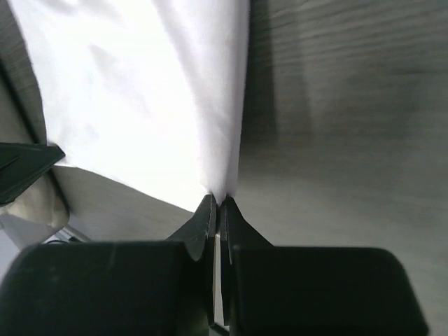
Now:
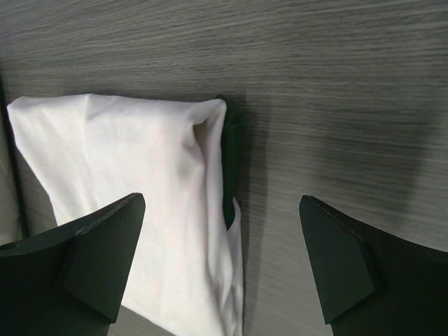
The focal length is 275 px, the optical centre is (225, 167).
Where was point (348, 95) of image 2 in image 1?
out of view
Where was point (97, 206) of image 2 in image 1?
[73, 108]
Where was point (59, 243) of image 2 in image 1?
on the gripper
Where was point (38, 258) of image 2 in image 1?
on the gripper
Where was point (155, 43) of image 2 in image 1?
out of view
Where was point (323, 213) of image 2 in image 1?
on the gripper
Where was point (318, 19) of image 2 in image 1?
out of view
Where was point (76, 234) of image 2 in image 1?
on the gripper
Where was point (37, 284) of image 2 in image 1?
on the gripper
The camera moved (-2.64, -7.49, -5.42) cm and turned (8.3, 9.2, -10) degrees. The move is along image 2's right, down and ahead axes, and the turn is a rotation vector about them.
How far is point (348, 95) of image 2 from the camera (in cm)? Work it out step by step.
In image 1: out of view, so can't triangulate
Estimated depth ≈ 14.7 cm
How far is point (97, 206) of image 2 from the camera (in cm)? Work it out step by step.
In image 1: (73, 108)
Lens distortion: small
With the camera's turn undone = (73, 108) rotated by (-8.3, -9.2, 10) degrees = (26, 113)
Parallax in y = 113 - 206 = -93 px
Pixels from centre = 113 - 167 = -54 px
Depth = (focal length × move down - pixels from centre × move ahead) / parallax = (275 × (-7.49) - (-54) × (-5.42)) / (-93) = (-2059.75 - 292.68) / (-93) = -2352.43 / (-93) = 25.3 cm
